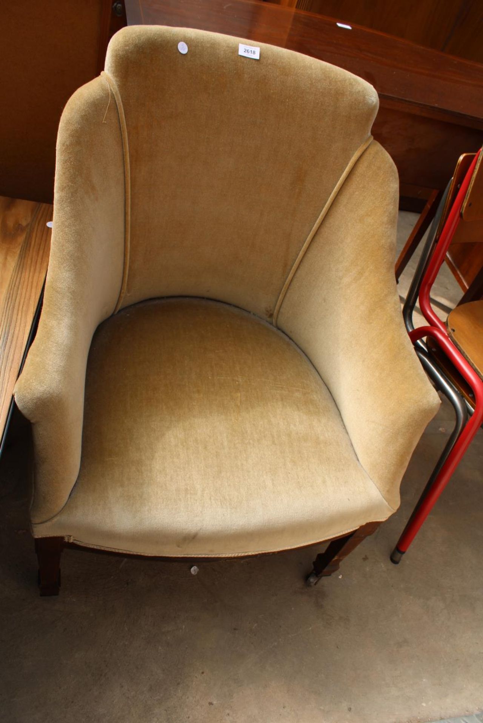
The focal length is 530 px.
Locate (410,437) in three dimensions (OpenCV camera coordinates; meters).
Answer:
(0.27, 0.12, 0.87)

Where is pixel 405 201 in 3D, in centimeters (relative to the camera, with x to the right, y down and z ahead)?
(81, -79, 263)

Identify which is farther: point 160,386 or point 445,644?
point 445,644

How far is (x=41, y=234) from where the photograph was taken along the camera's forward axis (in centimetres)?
103

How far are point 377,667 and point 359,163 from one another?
3.31 feet

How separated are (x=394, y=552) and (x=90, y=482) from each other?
82 centimetres

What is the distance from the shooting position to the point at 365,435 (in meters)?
0.94

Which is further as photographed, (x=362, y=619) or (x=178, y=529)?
(x=362, y=619)

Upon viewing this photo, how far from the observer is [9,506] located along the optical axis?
1.15 m

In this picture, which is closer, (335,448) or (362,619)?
(335,448)

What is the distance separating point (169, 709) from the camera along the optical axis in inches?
37.6

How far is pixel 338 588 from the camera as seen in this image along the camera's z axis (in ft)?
3.96

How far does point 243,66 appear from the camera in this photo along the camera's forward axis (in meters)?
0.90

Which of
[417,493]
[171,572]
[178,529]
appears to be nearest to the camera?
[178,529]

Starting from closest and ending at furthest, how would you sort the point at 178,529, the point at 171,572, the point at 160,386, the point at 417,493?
1. the point at 178,529
2. the point at 160,386
3. the point at 171,572
4. the point at 417,493

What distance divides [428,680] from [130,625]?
63cm

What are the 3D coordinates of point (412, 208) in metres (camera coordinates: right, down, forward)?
(0.85, -0.76, 2.66)

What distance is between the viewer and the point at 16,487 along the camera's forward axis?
3.89 ft

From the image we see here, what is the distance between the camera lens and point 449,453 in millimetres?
1135

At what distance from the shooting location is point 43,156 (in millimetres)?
1193

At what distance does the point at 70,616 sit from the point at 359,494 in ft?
2.00

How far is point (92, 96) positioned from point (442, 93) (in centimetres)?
105

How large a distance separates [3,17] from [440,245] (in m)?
0.99
